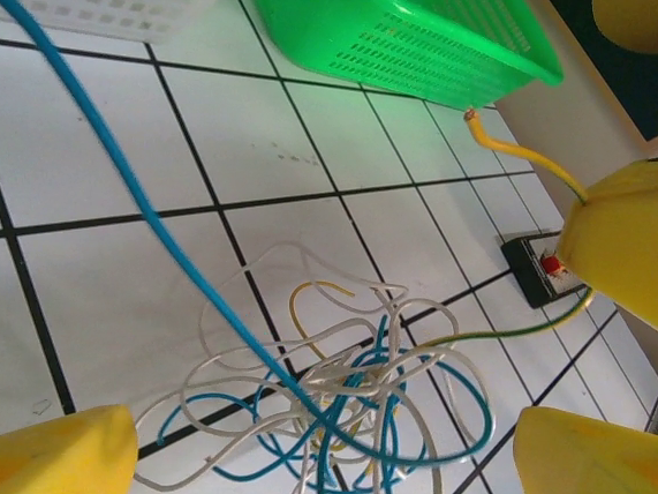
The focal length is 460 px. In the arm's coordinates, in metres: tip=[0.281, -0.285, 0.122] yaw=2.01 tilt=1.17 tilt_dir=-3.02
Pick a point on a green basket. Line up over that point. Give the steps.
Green basket: at (436, 50)
Going straight down, the gripper lands at: (140, 493)
Error right in the image ≈ 0.140 m
Error up in the image ≈ 0.326 m
Image right, in the arm's axes = (cos(yaw), sin(yaw)) = (cos(2.01), sin(2.01)) = (-0.425, 0.905)
Image up, in the arm's axes = (-sin(yaw), cos(yaw)) = (-0.905, -0.425)
Move = error right × image right + error up × image up = 0.140 × (-0.425, 0.905) + 0.326 × (-0.905, -0.425) = (-0.355, -0.012) m
New position = tip + move = (0.281, -0.285) + (-0.355, -0.012) = (-0.074, -0.297) m
Distance to move = √((-0.355)² + (-0.012)²) = 0.355 m
Lined up before the move (within 0.02 m)? 0.355 ≥ 0.02, so no
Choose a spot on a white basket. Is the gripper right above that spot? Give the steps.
White basket: at (130, 12)
Going straight down, the gripper lands at: (140, 493)
Error right in the image ≈ -0.065 m
Error up in the image ≈ 0.214 m
Image right, in the arm's axes = (cos(yaw), sin(yaw)) = (cos(2.01), sin(2.01)) = (-0.425, 0.905)
Image up, in the arm's axes = (-sin(yaw), cos(yaw)) = (-0.905, -0.425)
Move = error right × image right + error up × image up = -0.065 × (-0.425, 0.905) + 0.214 × (-0.905, -0.425) = (-0.166, -0.150) m
New position = tip + move = (0.281, -0.285) + (-0.166, -0.150) = (0.115, -0.435) m
Distance to move = √((-0.166)² + (-0.150)²) = 0.224 m
Lined up (within 0.02 m)? 0.224 ≥ 0.02, so no
